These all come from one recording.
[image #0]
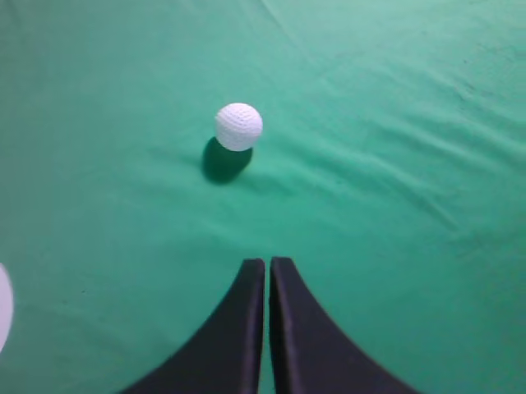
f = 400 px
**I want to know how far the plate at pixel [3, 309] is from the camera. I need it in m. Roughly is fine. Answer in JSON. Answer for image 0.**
{"estimate_m": 0.27}

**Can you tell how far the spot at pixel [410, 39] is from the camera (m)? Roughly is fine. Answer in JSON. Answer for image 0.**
{"estimate_m": 0.42}

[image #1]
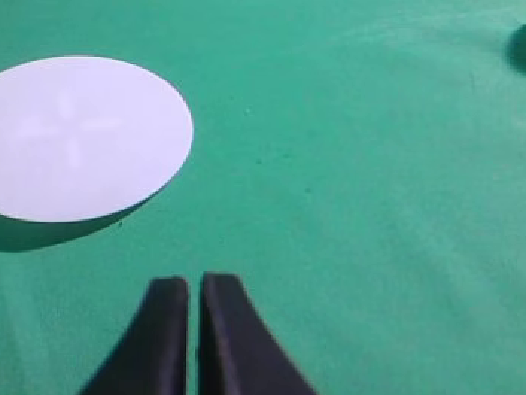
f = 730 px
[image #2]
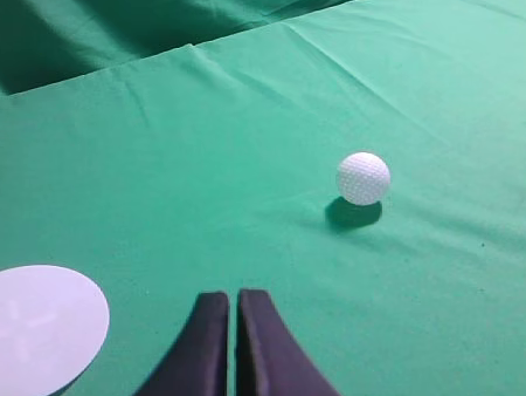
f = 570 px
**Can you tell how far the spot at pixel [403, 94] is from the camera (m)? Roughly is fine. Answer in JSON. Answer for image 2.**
{"estimate_m": 0.58}

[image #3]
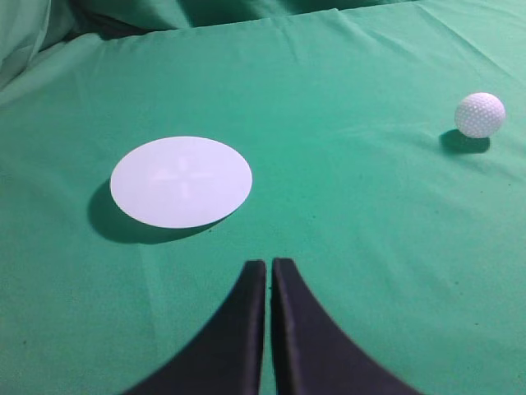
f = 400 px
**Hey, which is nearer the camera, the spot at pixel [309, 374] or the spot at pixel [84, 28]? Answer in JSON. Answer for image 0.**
{"estimate": "spot at pixel [309, 374]"}

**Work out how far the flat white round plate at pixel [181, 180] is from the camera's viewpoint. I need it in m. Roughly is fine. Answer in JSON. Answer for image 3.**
{"estimate_m": 0.34}

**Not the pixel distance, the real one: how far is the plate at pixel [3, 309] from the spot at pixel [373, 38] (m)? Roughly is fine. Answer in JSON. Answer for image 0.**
{"estimate_m": 0.40}

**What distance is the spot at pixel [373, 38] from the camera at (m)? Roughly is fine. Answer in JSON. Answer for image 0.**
{"estimate_m": 0.42}

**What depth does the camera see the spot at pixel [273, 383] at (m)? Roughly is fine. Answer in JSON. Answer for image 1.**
{"estimate_m": 0.09}

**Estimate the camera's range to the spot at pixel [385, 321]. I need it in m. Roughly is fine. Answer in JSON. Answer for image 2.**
{"estimate_m": 0.36}

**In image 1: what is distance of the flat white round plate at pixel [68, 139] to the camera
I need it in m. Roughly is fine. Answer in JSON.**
{"estimate_m": 0.34}

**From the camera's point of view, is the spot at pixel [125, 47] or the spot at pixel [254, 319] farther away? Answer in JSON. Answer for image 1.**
{"estimate": "spot at pixel [125, 47]"}

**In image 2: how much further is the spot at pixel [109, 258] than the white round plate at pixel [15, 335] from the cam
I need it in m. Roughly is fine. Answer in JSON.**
{"estimate_m": 0.06}

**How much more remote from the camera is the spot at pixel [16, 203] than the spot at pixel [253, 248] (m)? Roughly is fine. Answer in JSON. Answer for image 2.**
{"estimate_m": 0.08}

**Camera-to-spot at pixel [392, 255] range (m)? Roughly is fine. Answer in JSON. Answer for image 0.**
{"estimate_m": 0.32}

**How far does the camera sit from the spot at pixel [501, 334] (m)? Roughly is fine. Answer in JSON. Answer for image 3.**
{"estimate_m": 0.23}

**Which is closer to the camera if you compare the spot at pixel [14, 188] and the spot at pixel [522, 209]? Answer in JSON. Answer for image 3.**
{"estimate": "spot at pixel [522, 209]"}

